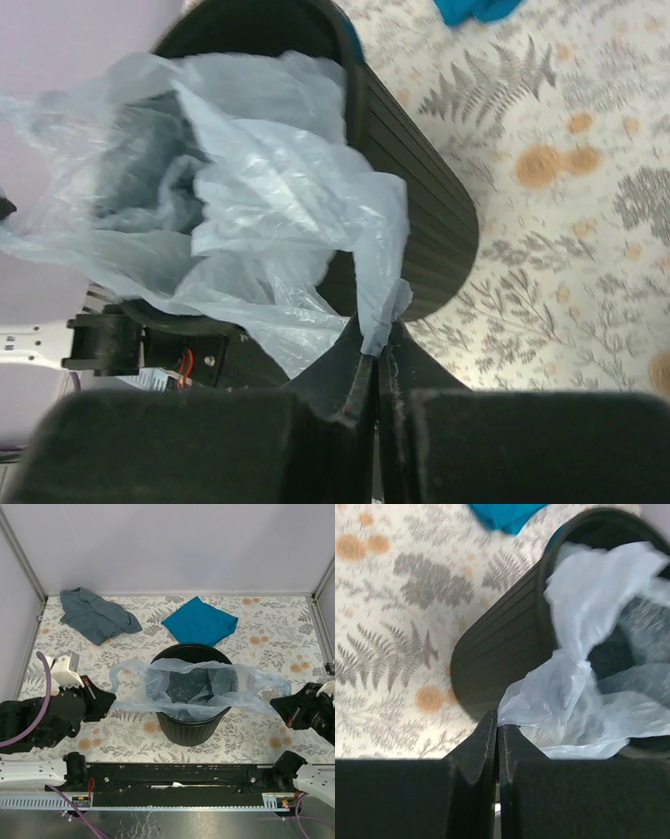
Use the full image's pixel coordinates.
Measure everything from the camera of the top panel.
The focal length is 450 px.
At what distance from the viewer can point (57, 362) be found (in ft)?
1.839

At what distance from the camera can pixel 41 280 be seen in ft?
2.717

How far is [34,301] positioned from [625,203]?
0.900m

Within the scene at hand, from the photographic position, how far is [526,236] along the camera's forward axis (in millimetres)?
421

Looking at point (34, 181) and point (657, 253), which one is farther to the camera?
point (34, 181)

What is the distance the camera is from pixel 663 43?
0.382 meters

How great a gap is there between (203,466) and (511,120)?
0.489 metres

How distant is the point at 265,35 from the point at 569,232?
309mm

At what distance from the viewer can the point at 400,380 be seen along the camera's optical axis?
83mm

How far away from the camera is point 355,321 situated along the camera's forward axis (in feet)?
0.401

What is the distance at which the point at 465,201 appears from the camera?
416 mm

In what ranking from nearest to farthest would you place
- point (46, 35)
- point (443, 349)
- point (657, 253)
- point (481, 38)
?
point (657, 253), point (443, 349), point (481, 38), point (46, 35)

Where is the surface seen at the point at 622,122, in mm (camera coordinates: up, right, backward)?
(119, 263, -390)

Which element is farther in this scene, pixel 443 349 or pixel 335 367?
pixel 443 349

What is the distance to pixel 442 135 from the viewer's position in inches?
19.71

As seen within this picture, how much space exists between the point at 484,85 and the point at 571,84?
0.092 metres

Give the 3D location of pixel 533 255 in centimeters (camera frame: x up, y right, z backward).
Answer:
(-0.3, 18.9, -41.4)

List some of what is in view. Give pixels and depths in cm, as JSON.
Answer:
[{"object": "bin", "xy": [424, 199], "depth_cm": 32.5}]
